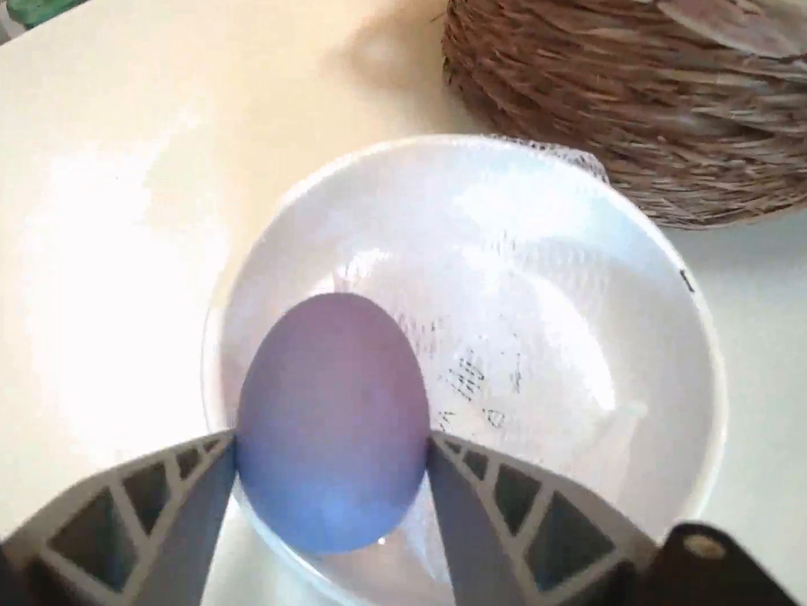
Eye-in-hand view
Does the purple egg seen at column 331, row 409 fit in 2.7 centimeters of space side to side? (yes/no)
no
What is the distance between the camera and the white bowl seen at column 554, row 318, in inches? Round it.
7 inches or so.
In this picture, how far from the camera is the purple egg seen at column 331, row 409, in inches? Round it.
Close to 4 inches.
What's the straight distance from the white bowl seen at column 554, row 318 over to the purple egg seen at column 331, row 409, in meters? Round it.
It's about 0.09 meters.
